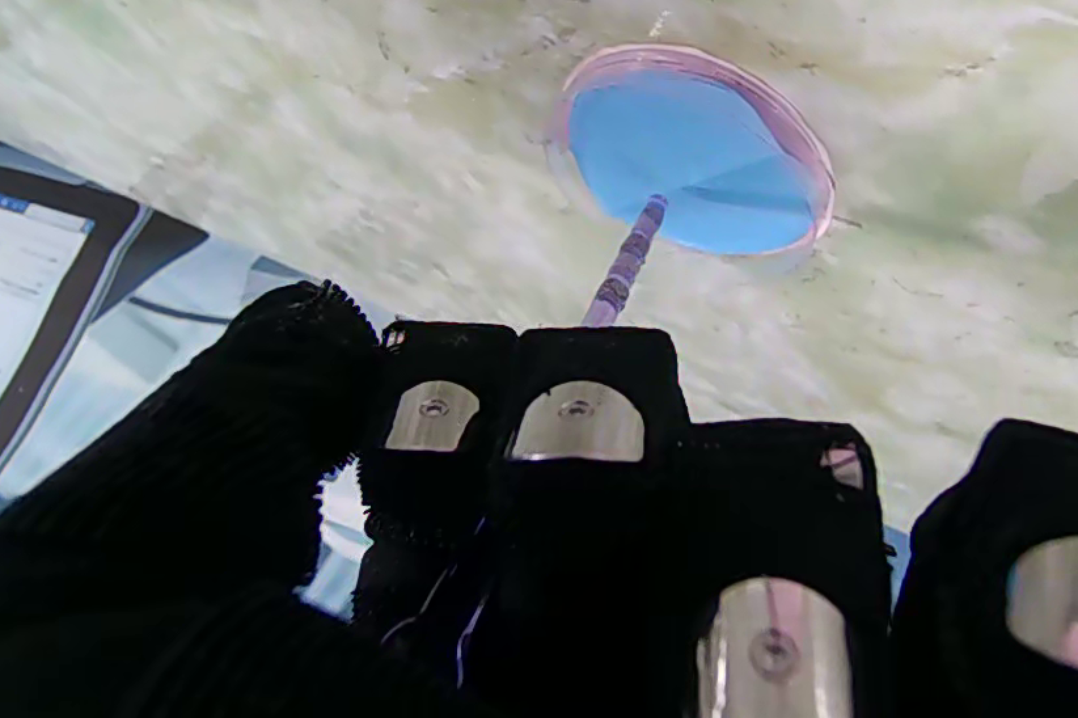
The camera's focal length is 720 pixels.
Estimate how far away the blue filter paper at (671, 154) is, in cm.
22.3
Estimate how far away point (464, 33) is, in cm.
21.5
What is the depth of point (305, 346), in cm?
9.5
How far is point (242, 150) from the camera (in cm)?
37.7
